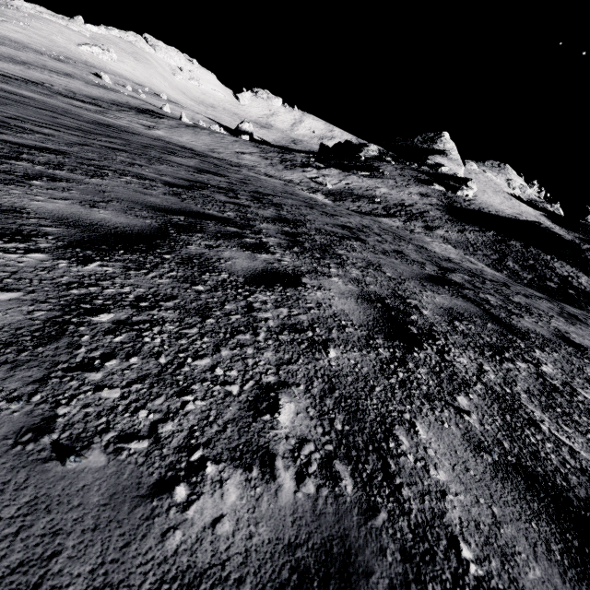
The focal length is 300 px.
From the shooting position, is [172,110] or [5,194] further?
[172,110]

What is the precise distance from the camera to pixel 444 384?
1.67 meters

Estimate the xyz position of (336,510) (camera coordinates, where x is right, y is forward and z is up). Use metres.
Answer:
(0.11, 0.79, -0.58)

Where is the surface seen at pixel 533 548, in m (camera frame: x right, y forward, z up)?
(0.70, 0.87, -0.75)

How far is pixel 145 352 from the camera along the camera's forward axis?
1.13 m

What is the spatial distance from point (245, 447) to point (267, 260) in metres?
2.15

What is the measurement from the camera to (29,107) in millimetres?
11312

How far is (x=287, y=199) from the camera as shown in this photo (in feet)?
35.1

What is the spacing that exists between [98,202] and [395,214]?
79.5 ft

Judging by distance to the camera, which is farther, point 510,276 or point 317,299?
point 510,276

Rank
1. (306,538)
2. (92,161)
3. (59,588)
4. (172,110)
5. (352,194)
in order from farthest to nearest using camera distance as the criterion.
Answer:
(172,110) → (352,194) → (92,161) → (306,538) → (59,588)

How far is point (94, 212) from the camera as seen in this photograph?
99.5 inches

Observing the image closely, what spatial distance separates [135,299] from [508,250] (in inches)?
1026

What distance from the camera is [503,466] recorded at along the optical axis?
3.85ft

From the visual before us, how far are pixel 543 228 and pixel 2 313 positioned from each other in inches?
1462

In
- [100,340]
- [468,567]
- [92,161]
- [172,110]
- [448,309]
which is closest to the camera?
[468,567]

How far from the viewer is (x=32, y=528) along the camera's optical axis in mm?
569

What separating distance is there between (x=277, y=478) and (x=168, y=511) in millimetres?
287

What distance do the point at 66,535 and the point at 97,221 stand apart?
2.33 meters

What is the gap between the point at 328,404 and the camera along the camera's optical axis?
120 centimetres

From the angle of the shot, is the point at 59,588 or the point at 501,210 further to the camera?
the point at 501,210

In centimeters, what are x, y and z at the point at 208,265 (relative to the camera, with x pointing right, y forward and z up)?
(-65, 224, 23)

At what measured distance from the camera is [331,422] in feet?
3.61
